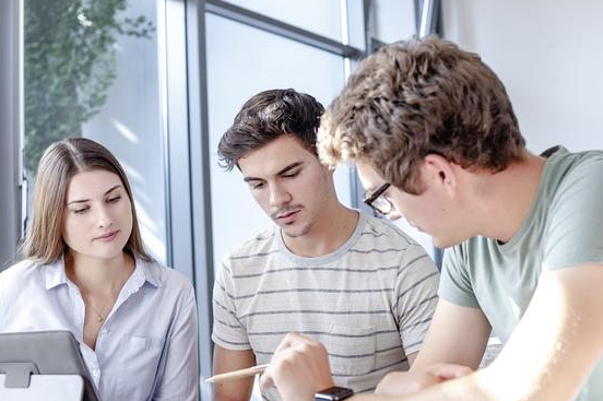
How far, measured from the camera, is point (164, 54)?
3860 millimetres

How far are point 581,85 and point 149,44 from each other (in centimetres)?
268

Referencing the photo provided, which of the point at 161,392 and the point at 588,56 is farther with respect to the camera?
the point at 588,56

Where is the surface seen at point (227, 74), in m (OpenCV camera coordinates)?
(-0.33, -0.56, 4.11)

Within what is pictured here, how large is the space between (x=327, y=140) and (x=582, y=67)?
14.0 ft

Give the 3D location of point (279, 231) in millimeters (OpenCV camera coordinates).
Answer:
(-55, 75, 2255)

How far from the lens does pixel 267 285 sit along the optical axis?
2.18 meters

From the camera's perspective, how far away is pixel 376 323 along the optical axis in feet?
6.81

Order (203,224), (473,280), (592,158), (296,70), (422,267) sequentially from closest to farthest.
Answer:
(592,158)
(473,280)
(422,267)
(203,224)
(296,70)

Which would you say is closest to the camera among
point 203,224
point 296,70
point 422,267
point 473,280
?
point 473,280

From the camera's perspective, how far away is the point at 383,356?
82.2 inches

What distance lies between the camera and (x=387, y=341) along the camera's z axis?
2.08 m

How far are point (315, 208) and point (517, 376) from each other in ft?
3.53

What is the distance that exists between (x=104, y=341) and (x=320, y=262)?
53 cm

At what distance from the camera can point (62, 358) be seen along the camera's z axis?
139 cm

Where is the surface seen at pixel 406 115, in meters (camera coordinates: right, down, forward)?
(0.15, -0.12, 1.29)

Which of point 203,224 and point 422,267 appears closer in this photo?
point 422,267

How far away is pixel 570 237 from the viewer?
3.88 feet

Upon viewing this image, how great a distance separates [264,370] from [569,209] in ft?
1.71

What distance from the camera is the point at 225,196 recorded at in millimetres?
4039

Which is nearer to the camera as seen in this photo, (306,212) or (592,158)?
(592,158)

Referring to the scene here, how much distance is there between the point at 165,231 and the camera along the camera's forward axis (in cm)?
381

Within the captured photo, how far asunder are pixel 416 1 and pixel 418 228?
442cm
